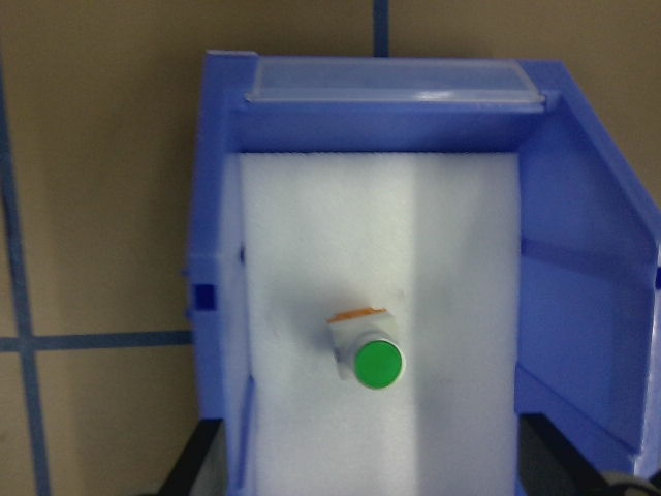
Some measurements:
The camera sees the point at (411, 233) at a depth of 11.7 in.
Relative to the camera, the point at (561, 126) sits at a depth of 10.1 in.
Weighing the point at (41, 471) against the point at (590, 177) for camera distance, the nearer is the point at (590, 177).
